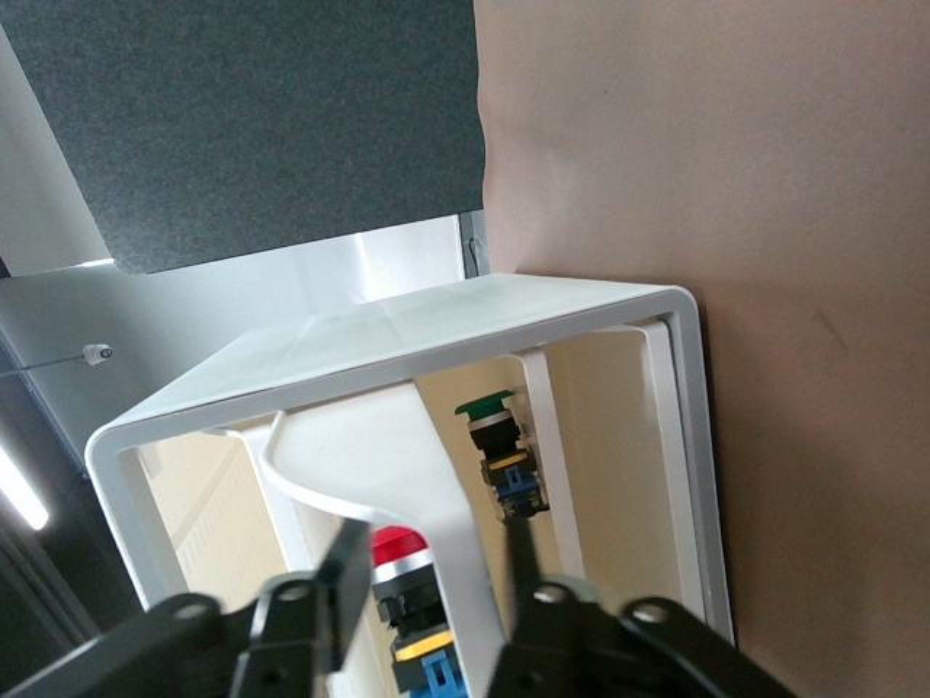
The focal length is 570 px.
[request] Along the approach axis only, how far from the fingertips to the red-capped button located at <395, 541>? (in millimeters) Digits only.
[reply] 36
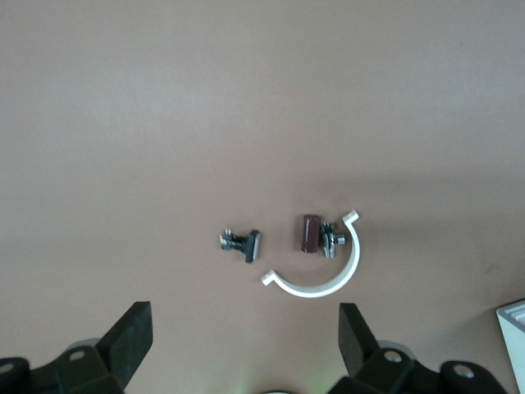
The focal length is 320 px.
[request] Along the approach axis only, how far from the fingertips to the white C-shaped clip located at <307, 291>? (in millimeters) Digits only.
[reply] 381
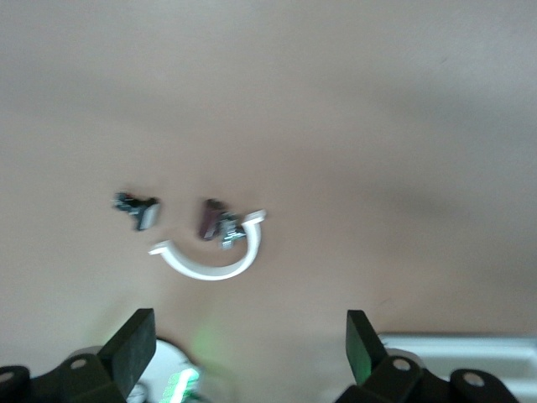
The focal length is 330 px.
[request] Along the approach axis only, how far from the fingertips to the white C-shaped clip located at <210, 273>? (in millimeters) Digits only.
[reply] 381
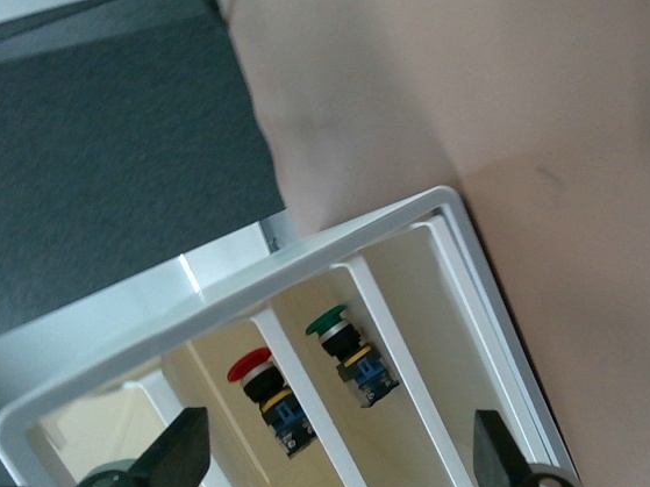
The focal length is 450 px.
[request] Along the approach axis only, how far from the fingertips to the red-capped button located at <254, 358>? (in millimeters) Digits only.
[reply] 152
